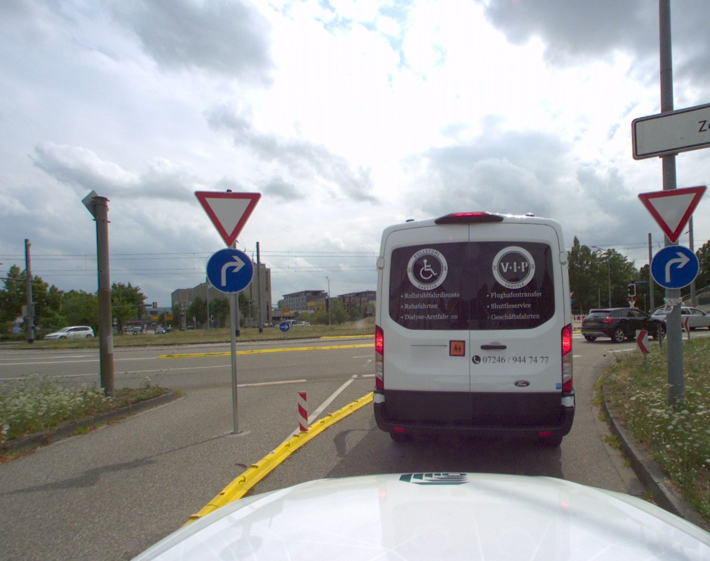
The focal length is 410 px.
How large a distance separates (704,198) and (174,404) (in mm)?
9116

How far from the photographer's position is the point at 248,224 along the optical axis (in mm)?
6145

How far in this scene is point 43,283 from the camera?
68.2 m

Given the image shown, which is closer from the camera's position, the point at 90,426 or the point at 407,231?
the point at 407,231

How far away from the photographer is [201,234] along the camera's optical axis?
595cm

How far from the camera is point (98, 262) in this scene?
8.57 m

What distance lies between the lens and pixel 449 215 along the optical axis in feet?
12.9

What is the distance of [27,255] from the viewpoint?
131ft

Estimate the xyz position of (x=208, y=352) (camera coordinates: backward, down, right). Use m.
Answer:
(-19.67, 3.24, -6.32)

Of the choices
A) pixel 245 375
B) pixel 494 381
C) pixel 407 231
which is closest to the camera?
pixel 494 381

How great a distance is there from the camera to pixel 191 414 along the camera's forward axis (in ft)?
22.4

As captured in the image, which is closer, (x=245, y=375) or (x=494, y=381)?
(x=494, y=381)

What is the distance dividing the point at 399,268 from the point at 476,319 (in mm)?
941

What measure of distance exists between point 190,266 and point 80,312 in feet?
312

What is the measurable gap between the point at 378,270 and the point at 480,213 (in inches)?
45.8

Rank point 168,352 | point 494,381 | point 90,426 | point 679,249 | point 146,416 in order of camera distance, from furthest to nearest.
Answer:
point 168,352 > point 146,416 > point 90,426 > point 679,249 > point 494,381

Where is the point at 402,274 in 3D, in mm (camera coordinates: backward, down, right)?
(-4141, -58, 505)

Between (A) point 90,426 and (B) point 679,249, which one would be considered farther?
(A) point 90,426

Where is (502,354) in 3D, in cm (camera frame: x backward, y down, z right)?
(-368, 69, 142)

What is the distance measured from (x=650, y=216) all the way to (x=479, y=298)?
11.2 feet

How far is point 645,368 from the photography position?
7.40 metres

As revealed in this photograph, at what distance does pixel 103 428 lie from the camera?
642cm

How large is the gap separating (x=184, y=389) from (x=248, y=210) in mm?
5007
